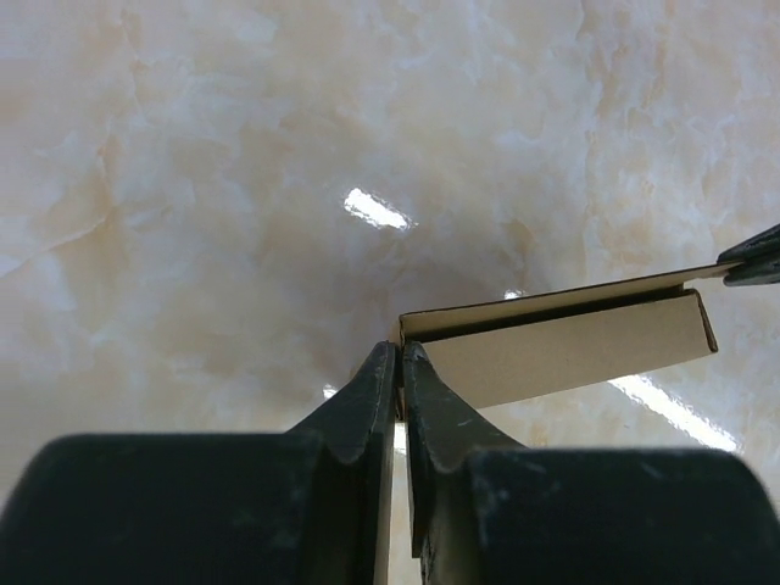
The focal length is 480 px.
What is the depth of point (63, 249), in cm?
19.7
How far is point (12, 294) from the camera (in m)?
0.19
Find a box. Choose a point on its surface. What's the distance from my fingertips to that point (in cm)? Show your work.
Where the fingertips would meet: at (399, 354), depth ~ 14.9 cm
Box: at (502, 352), depth ~ 16.3 cm
Ahead = object depth - fingertip depth = 16.3 - 14.9 = 1.4 cm
Right of the fingertips ~ 3.5 cm
Down from the fingertips ~ 0.1 cm
Total distance = sqrt(ahead**2 + right**2 + down**2) = sqrt(1.4**2 + 3.5**2 + 0.1**2) = 3.8 cm
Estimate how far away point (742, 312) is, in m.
0.32
